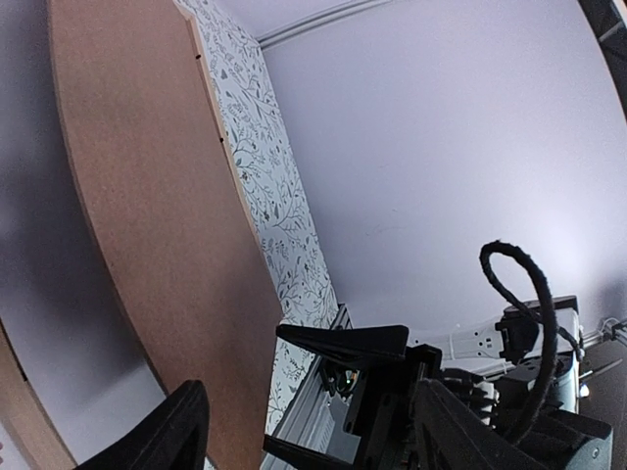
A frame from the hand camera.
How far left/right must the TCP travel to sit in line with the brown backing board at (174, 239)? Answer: left by 68 millimeters
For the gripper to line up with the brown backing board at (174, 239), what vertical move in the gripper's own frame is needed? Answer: up by 16 millimeters
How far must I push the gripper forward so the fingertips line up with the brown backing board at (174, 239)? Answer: ~76 millimeters
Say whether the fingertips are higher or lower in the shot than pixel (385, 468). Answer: higher
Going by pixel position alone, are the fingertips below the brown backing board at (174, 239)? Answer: yes
